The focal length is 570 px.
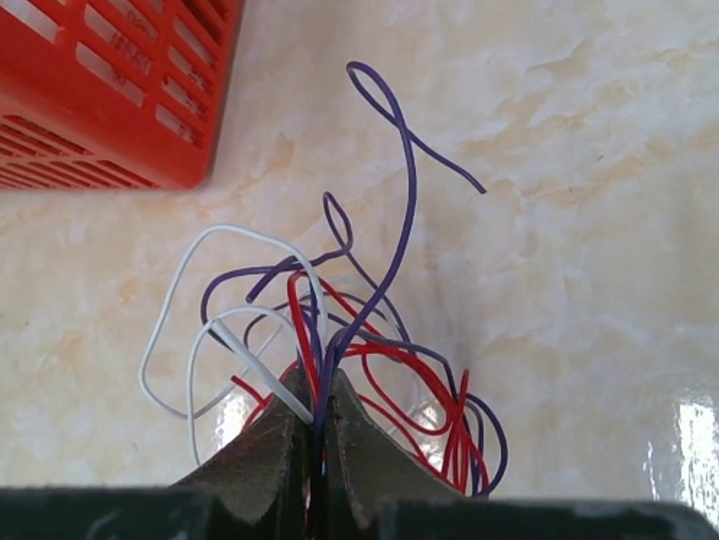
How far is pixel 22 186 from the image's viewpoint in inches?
12.55

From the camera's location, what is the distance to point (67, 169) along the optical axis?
0.27 metres

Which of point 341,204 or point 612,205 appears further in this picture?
point 341,204

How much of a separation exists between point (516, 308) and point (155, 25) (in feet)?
0.63

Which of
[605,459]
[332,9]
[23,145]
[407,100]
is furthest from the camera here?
[332,9]

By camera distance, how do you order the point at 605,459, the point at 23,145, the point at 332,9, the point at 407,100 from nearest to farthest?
the point at 605,459 → the point at 23,145 → the point at 407,100 → the point at 332,9

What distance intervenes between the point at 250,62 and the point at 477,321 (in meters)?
0.19

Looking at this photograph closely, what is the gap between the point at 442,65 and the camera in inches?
10.93

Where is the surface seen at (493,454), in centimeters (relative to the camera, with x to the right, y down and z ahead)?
(5.4, 7.4, 22.7)

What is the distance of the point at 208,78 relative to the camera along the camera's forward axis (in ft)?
0.94

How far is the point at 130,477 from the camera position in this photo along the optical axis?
27.5 cm

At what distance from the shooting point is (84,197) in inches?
13.00

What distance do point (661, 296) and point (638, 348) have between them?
0.02 m

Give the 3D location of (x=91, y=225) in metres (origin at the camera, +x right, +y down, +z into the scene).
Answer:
(-0.156, -0.026, 0.323)

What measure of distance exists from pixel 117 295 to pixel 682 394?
0.892 ft

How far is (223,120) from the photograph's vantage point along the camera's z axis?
0.31 m

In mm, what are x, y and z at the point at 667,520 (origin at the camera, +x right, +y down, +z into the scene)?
(18, 15, 33)

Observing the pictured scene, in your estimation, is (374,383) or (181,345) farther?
(181,345)

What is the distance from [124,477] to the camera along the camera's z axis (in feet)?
0.91

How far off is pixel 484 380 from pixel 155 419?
0.540 ft

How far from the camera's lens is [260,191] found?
292 mm

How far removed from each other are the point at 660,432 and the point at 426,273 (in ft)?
0.36
